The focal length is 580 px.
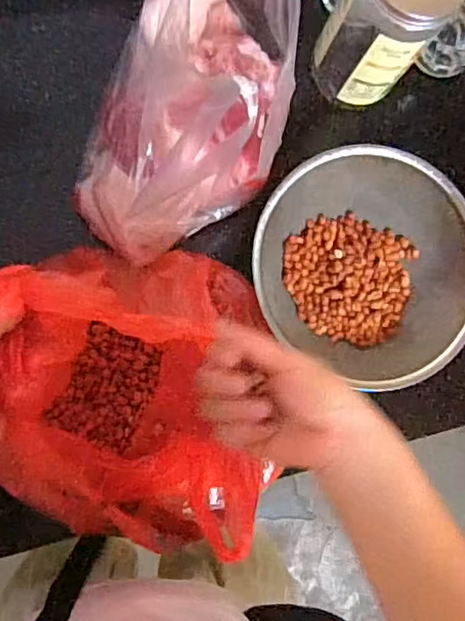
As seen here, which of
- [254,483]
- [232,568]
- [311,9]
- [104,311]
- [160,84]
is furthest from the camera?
[311,9]

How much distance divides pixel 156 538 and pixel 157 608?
7.5 centimetres

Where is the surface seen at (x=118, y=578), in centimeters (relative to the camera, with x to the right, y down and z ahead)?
(-11.6, 27.4, 56.9)

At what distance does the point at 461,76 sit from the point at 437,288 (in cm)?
27.8

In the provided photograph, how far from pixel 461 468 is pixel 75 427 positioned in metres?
1.259

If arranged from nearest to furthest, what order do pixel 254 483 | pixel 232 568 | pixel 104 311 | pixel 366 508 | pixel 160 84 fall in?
pixel 366 508 < pixel 104 311 < pixel 254 483 < pixel 160 84 < pixel 232 568

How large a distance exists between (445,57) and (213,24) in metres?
0.285

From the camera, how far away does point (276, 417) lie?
383mm

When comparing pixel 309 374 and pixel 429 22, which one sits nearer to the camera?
pixel 309 374

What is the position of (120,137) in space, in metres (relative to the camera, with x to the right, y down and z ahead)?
(-0.104, -0.159, 0.560)

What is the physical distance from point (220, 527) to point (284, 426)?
0.124m

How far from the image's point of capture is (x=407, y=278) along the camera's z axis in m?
0.651

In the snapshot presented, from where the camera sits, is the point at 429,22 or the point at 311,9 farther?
the point at 311,9

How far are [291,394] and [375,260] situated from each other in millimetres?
317

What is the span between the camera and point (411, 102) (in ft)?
2.409

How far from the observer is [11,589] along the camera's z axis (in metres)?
0.630

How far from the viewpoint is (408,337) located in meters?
0.627

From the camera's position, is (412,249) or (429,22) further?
(412,249)

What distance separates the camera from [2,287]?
365 mm

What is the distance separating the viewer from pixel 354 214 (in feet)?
2.158

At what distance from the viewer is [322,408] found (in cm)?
36.8

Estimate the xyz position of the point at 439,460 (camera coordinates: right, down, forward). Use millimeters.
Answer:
(542, 396, 1478)

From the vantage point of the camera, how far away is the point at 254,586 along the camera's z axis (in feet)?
1.992
